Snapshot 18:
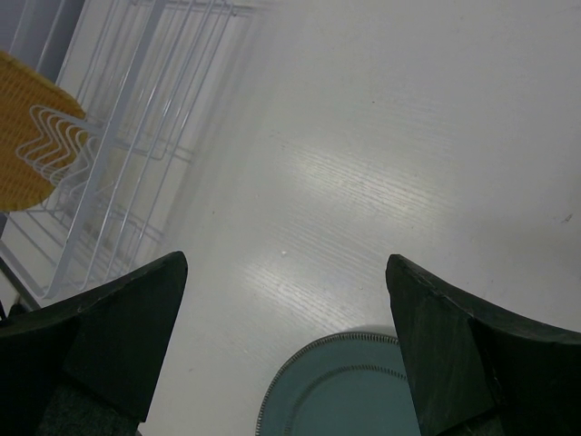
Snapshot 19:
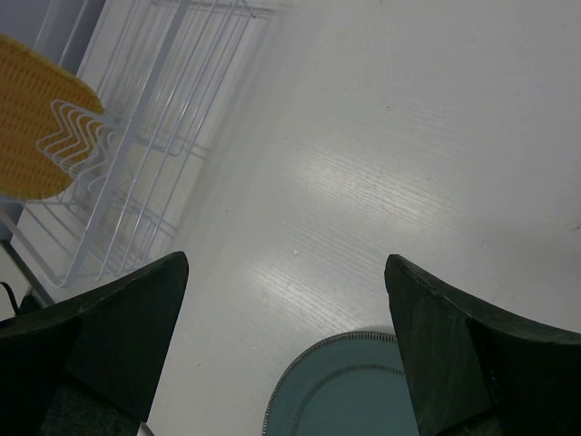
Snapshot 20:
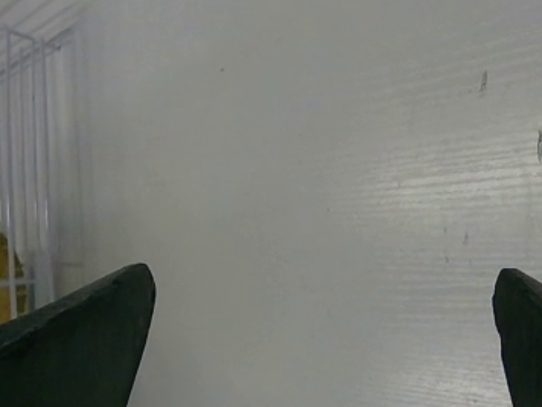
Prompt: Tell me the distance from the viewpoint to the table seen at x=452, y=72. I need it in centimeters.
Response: 25.5

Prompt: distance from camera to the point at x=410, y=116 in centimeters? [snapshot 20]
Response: 27.2

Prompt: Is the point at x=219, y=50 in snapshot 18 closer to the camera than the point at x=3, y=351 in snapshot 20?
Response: Nope.

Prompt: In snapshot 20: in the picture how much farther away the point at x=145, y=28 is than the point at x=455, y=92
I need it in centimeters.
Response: 19.0

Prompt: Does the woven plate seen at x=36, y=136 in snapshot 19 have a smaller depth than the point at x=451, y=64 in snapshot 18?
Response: Nope.

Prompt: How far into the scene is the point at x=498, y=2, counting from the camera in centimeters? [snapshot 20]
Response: 23.8

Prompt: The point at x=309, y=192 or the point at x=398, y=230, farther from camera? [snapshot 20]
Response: point at x=309, y=192

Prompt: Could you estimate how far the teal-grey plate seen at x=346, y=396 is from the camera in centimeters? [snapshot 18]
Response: 30.2

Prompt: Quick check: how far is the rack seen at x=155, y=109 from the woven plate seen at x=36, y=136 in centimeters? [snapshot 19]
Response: 17.3

